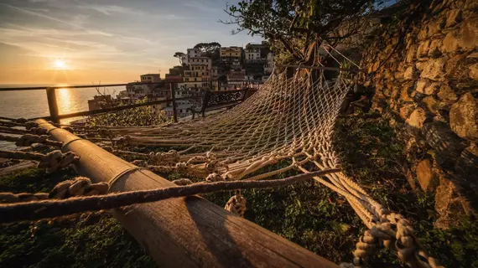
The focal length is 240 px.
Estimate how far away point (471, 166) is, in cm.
173.1
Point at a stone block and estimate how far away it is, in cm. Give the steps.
Location: (465, 117)
Edges: (464, 95), (465, 138)
Size in pixels = sqrt((465 - 464)^2 + (138 - 95)^2) = 43 px
True size: about 33.0 cm
Distance = focal length * true size / size in pixels = 240 * 33.0 / 43 = 184.2 cm
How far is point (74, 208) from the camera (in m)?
0.99
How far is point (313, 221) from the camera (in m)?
2.13
